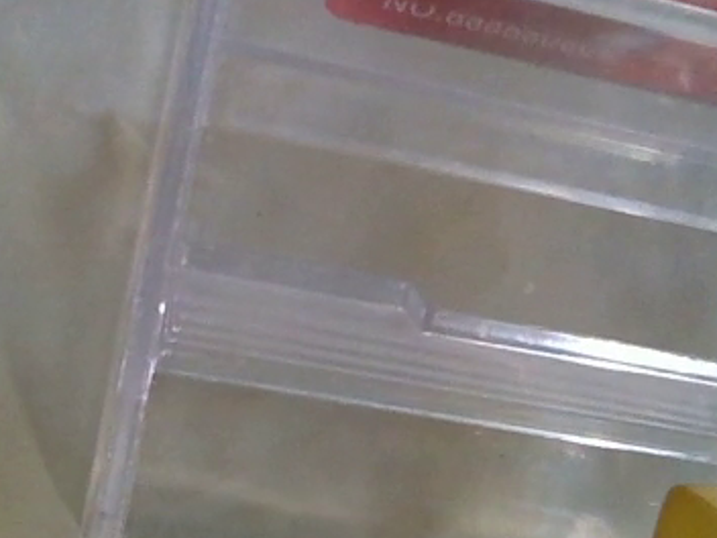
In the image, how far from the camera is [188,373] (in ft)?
0.39

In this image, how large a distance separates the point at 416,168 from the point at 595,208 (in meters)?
0.03

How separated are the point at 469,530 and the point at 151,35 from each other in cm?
9.2

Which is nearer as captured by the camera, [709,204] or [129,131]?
[129,131]

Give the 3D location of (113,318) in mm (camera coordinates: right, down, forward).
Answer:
(-37, 7, 117)

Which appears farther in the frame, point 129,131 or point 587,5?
point 129,131

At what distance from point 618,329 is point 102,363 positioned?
82 millimetres

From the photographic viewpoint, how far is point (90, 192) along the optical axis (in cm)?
11.5

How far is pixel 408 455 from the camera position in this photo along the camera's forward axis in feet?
0.42

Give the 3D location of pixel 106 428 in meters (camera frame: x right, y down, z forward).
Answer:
(-0.038, 0.024, 0.117)

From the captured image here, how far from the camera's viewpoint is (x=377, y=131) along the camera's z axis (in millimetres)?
122

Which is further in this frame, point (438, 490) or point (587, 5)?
point (438, 490)

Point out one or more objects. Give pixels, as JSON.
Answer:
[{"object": "clear plastic case", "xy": [447, 408]}]

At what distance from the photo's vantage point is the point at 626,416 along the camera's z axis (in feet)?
0.44

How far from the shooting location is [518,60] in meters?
0.10

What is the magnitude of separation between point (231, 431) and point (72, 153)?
0.05 meters

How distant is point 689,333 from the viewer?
5.45 inches

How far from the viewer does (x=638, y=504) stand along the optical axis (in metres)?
0.14
